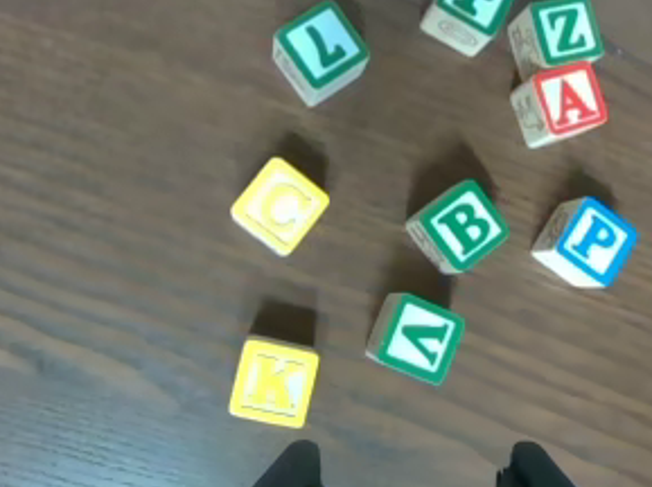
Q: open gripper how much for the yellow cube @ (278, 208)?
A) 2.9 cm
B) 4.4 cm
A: A
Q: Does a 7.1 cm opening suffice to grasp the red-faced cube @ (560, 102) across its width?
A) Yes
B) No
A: A
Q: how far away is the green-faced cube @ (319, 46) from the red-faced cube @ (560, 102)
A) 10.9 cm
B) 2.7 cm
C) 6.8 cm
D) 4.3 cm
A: A
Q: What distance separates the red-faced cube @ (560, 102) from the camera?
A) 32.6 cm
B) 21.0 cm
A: A
